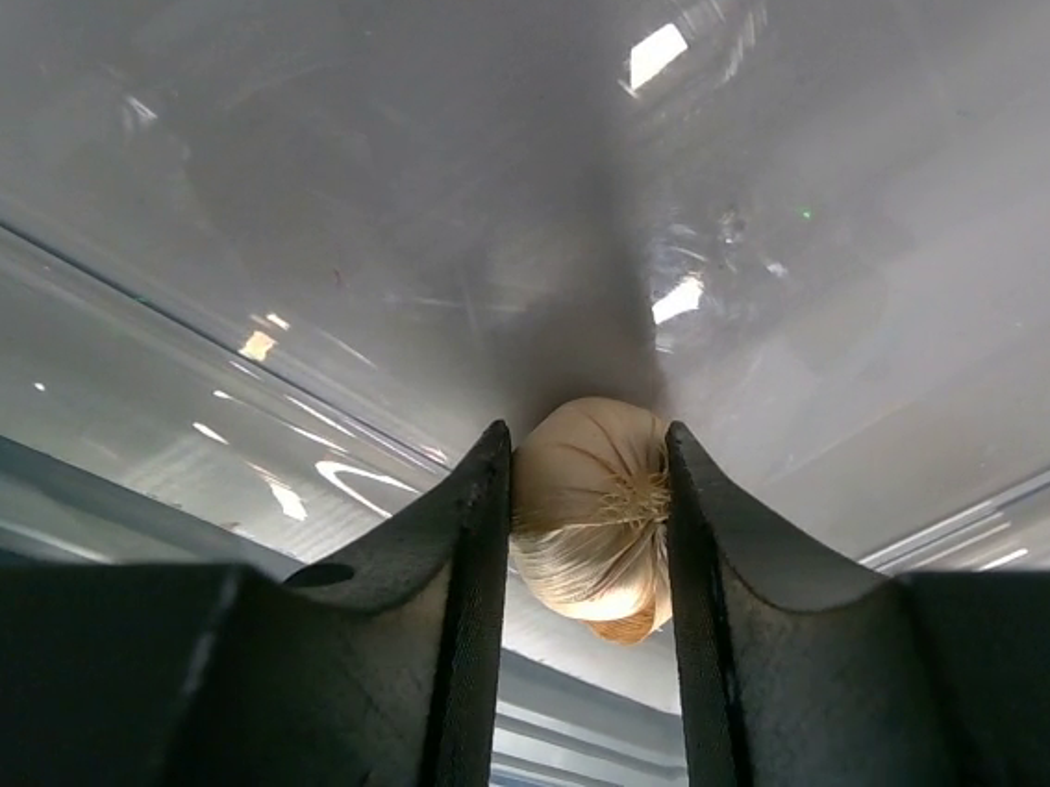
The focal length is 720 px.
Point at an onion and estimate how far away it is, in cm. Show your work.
Location: (589, 495)
Edge pixels: (588, 398), (592, 626)
Apparent span = sqrt((592 - 588)**2 + (626 - 398)**2) = 228 px
Physical span ~ 4.4 cm
Depth = focal length * physical span / apparent span = 720 * 4.4 / 228 = 13.9 cm
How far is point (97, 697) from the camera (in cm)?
3.0
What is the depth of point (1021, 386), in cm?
18.0
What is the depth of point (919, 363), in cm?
16.7
